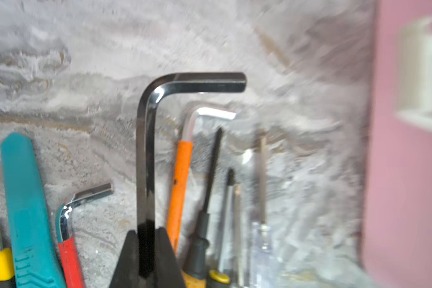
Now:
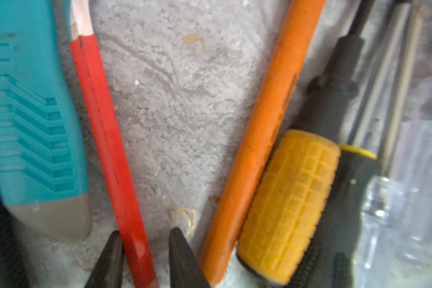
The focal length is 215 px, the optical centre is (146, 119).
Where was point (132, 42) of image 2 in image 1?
[92, 230]
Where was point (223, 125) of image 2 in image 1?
hidden
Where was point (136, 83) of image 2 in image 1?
[96, 252]
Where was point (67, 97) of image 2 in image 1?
[59, 274]
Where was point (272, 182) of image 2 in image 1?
out of view
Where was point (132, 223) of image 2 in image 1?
out of view
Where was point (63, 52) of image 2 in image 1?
[56, 242]
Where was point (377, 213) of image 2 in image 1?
out of view
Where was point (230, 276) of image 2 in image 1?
out of view
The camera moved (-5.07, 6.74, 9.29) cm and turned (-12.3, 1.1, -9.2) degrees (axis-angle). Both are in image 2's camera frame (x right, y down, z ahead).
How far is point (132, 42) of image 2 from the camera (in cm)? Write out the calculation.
Same point in image 1: (92, 230)
Lens distortion: small, but non-square pixels can throw off triangulation
Depth ≈ 9.1 cm
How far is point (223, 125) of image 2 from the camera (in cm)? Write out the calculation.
Same point in image 1: hidden, so can't triangulate
Depth ≈ 9.6 cm
